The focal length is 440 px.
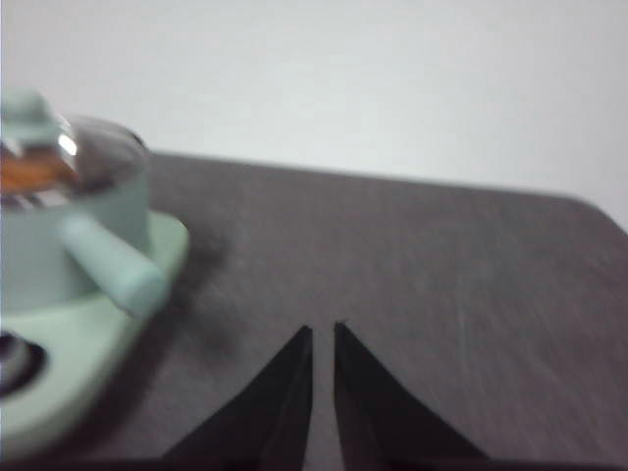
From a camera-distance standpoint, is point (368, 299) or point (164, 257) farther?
point (368, 299)

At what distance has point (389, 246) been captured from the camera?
21.04 inches

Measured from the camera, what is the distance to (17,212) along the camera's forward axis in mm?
262

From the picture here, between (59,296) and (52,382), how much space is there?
0.068 m

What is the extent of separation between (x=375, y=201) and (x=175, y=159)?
1.074 ft

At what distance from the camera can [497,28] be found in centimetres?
62.9

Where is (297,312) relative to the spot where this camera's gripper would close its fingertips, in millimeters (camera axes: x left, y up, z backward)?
(23, -43, -289)

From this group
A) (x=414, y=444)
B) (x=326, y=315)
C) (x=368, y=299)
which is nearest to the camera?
(x=414, y=444)

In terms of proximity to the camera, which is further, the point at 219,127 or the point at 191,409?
the point at 219,127

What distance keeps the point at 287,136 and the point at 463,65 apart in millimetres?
285

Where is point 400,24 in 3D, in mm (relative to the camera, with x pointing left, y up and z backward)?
(-113, 300, -635)

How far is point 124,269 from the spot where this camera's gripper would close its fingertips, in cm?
16.4

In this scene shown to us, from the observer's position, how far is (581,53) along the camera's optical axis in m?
0.634

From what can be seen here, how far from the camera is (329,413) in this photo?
0.318m

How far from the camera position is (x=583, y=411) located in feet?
1.133

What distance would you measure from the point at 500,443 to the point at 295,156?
1.731 feet

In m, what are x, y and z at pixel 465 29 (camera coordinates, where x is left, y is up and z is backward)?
(-0.204, 0.291, -0.633)

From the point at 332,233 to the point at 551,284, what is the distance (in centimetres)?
25.8

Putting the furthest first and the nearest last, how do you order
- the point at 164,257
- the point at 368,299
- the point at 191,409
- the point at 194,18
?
1. the point at 194,18
2. the point at 368,299
3. the point at 164,257
4. the point at 191,409

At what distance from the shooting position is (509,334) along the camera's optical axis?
418mm

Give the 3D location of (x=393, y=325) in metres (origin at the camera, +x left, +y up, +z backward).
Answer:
(-0.067, -0.085, -0.411)

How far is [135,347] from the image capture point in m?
0.354

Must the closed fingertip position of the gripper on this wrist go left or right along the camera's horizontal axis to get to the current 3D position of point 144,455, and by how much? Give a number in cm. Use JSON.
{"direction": "left", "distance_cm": 11.1}

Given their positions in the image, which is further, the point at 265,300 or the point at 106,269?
the point at 265,300

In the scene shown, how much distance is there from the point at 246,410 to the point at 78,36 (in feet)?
2.475

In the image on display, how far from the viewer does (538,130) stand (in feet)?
2.258

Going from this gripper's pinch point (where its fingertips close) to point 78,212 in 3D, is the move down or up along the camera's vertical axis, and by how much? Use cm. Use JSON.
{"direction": "up", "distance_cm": 4.3}
